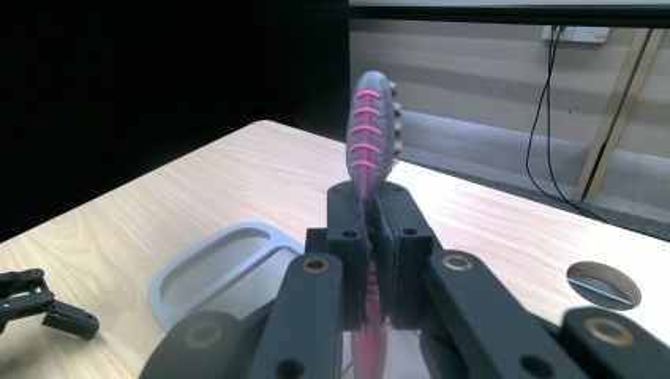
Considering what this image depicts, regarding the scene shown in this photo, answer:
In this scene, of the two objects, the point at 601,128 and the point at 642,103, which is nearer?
the point at 642,103

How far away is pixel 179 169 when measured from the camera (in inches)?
20.70

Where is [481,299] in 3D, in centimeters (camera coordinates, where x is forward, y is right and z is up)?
(5.9, 2.5, -1.9)

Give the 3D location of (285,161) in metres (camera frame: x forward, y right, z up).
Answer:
(0.512, -0.073, 0.040)

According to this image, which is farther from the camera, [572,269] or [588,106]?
[588,106]

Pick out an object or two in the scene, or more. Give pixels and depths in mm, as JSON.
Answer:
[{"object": "holder", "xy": [157, 299], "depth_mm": 175}]

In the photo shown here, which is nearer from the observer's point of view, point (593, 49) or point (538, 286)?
point (538, 286)

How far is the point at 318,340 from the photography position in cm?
5.1

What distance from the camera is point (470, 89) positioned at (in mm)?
1391

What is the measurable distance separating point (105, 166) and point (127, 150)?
0.269 ft

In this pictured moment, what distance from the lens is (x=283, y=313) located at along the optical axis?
0.186ft

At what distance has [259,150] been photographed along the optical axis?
54.9cm

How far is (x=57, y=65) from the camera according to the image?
2.997 ft

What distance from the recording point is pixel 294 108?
161.2 centimetres

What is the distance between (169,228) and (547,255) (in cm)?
40.5

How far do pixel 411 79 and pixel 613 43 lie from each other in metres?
0.72

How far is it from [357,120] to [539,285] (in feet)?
0.90

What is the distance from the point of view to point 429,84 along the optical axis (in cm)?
150.2
